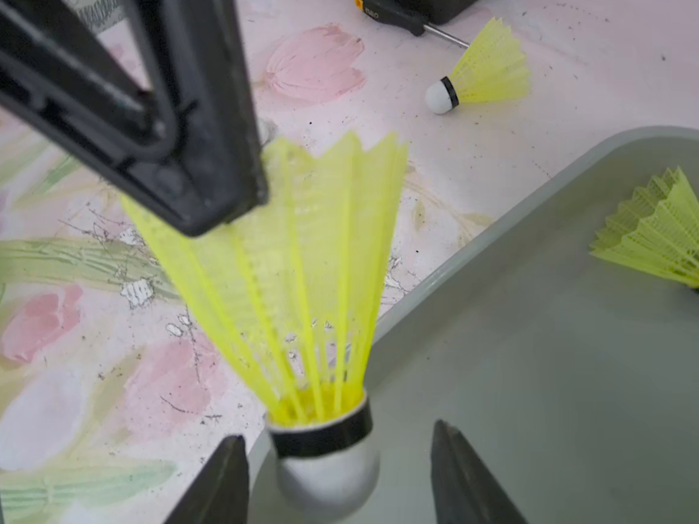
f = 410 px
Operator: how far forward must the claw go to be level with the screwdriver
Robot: That'd be 410 millimeters.
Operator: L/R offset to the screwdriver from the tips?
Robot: My estimate is 37 millimeters to the right.
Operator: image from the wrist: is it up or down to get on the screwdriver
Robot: Looks like up.
